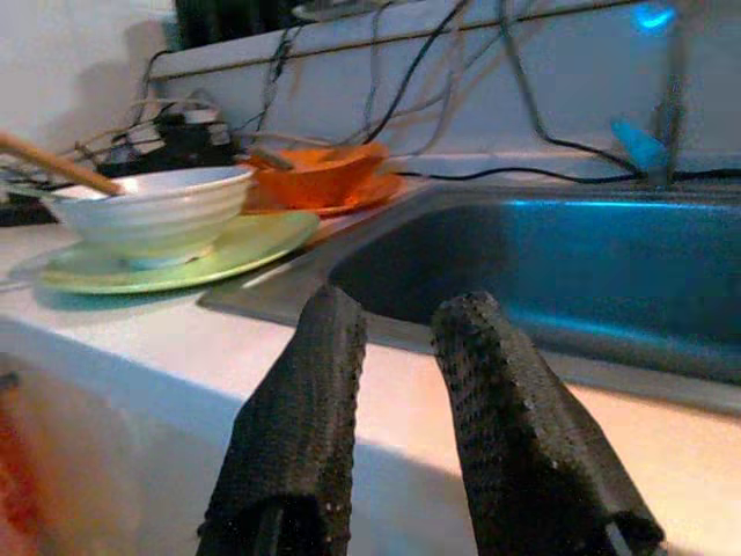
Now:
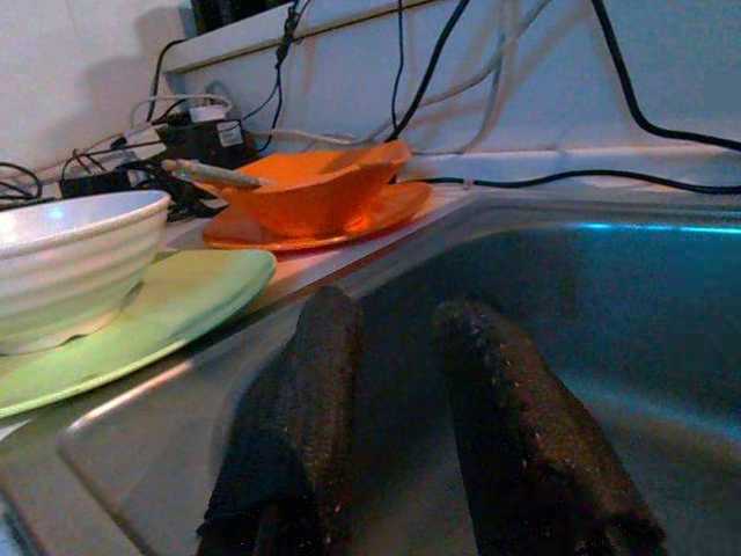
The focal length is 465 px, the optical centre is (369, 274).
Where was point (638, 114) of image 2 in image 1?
[541, 130]
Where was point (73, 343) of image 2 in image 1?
[194, 262]
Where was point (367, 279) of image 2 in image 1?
[374, 230]
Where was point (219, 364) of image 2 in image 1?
[304, 266]
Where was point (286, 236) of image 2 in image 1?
[302, 207]
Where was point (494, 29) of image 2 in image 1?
[445, 66]
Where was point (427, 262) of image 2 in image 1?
[409, 223]
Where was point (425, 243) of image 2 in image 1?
[405, 212]
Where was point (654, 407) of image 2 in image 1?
[555, 323]
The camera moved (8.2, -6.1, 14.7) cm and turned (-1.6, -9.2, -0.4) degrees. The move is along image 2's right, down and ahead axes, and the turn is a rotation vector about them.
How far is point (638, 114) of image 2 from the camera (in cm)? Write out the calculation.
In image 1: (541, 130)
Lens distortion: small
Without the rotation = (541, 130) rotated by (1.6, 9.2, 0.4) degrees = (635, 105)
Parallax in y = 105 - 114 = -9 px, too small to triangulate
Estimated depth ~ 35.0 cm
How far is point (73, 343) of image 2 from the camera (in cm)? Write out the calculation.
In image 1: (194, 262)
Lens distortion: small
Without the rotation = (194, 262) rotated by (1.6, 9.2, 0.4) degrees = (275, 249)
Parallax in x = 275 - 73 = 202 px
Pixels from centre = 275 - 369 = -94 px
Depth = (focal length * move right - pixels from centre * move ahead) / parallax = (465 * 8.2 - (-94) * 14.7) / 202 = (3813 - (-1381.8)) / 202 = 5194.8 / 202 = 25.7 cm
